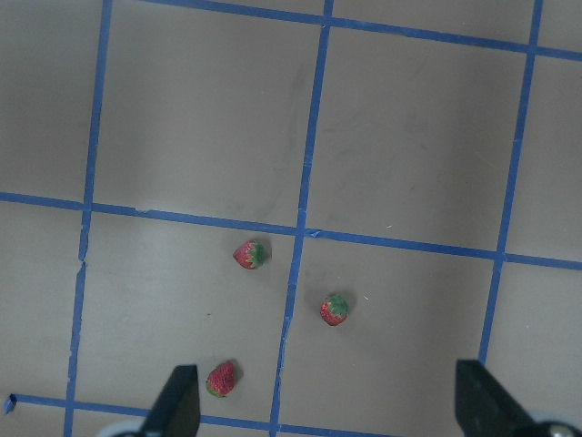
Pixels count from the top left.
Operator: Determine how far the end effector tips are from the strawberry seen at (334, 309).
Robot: 0.310 m
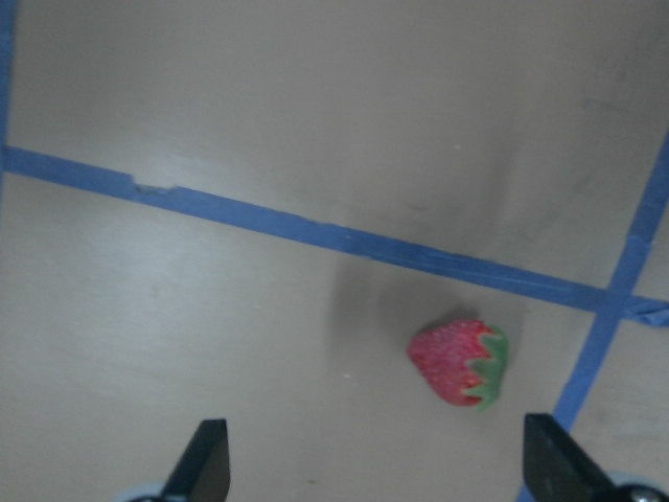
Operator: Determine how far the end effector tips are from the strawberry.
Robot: 0.038 m
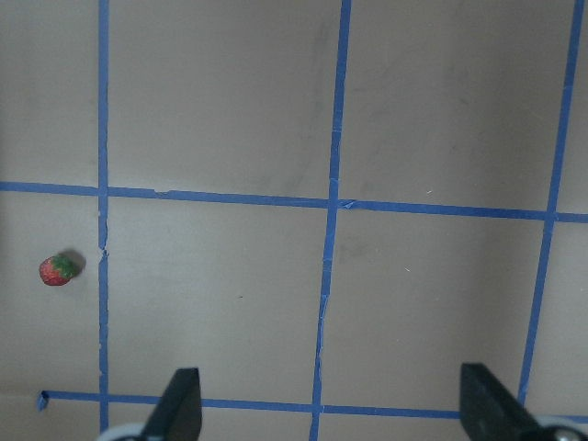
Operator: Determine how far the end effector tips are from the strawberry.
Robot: 0.375 m
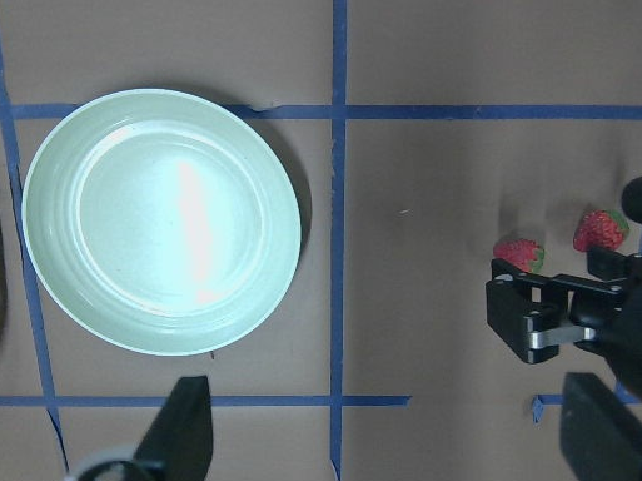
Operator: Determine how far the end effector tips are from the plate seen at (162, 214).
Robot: 0.319 m
